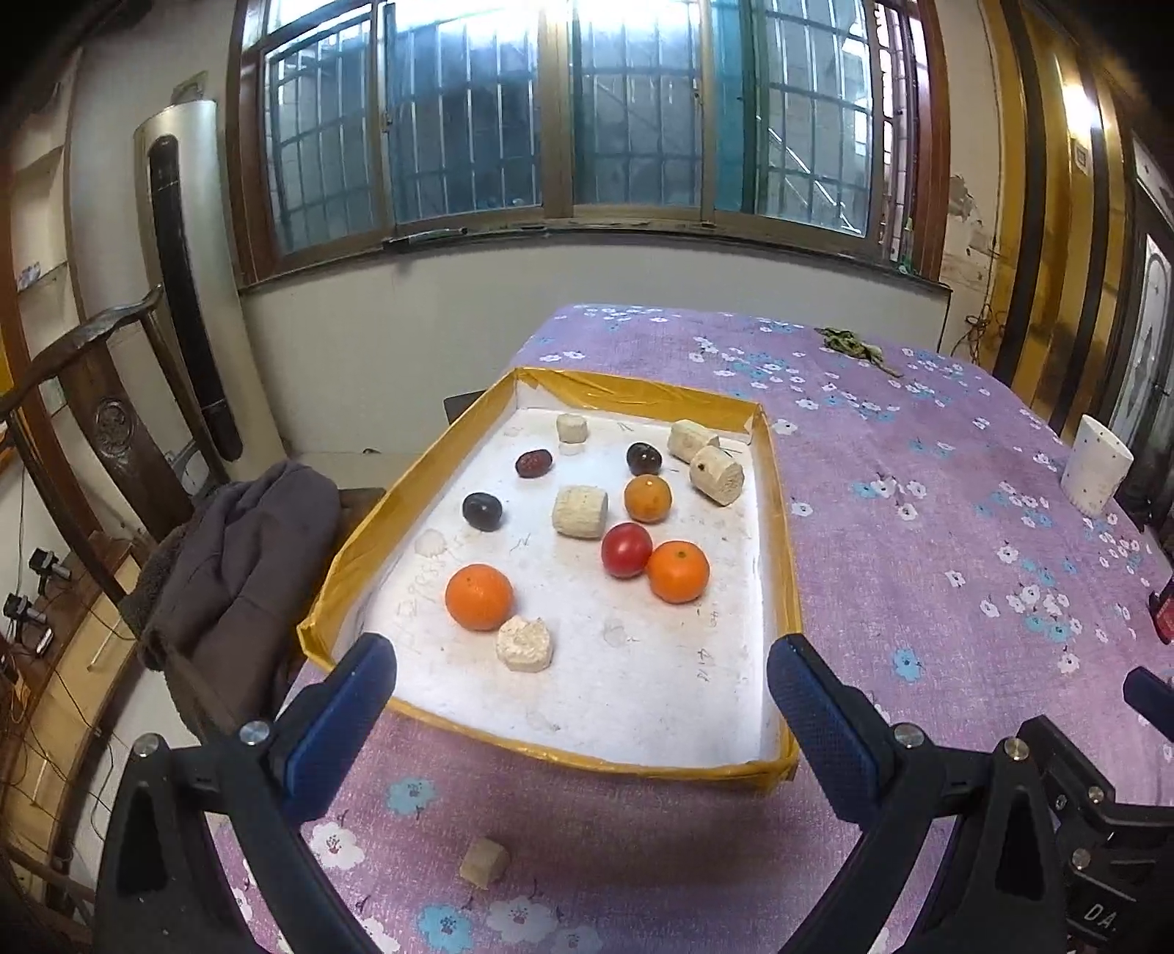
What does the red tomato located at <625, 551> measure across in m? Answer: 0.028 m
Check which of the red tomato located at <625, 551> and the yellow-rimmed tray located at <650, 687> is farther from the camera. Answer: the red tomato
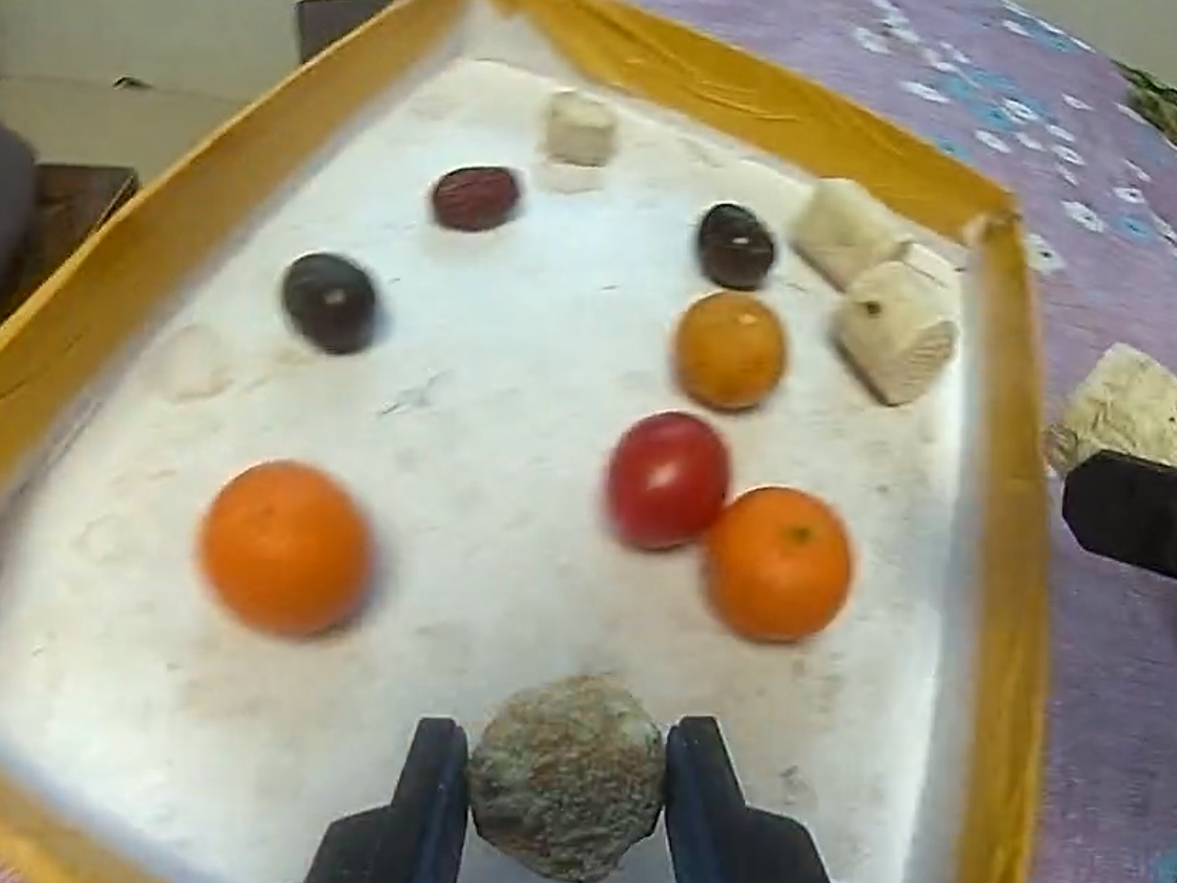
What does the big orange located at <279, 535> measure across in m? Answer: 0.032 m
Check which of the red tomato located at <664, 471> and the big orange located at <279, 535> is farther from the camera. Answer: the red tomato
